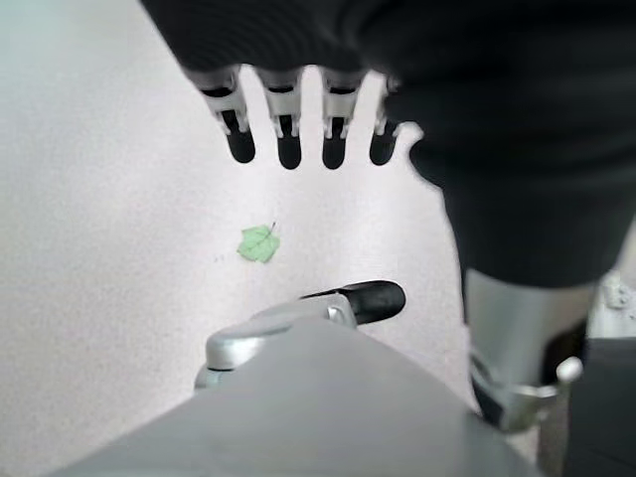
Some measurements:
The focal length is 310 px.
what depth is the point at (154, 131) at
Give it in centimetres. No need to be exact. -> 64 centimetres.
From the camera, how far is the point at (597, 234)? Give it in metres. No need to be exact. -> 0.06 metres.
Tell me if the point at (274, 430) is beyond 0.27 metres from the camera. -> No.
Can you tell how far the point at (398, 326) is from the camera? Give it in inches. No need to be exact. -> 21 inches.
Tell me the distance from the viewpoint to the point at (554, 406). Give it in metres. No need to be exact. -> 0.48 metres.
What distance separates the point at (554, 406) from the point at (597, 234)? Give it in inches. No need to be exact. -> 22 inches.
